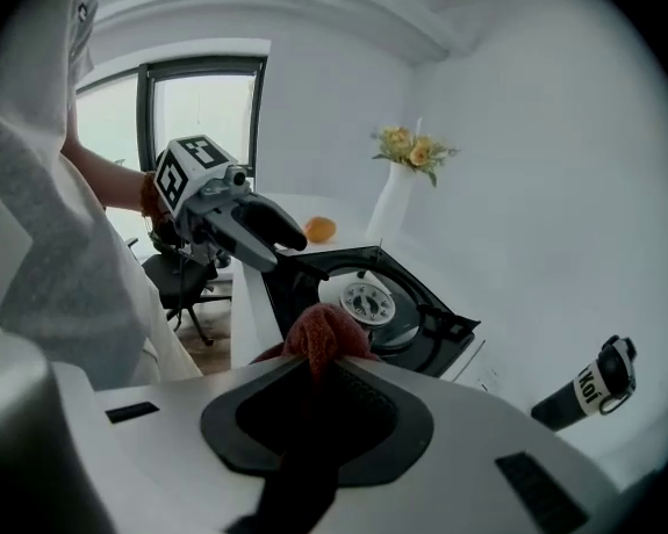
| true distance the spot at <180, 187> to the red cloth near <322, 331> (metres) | 0.199 |
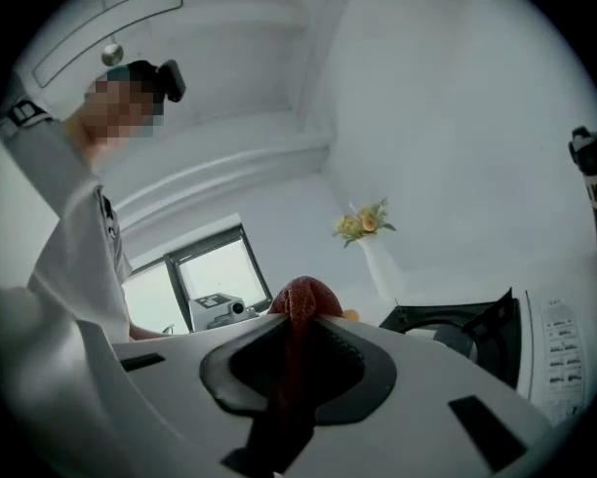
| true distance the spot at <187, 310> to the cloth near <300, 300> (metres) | 1.826 |
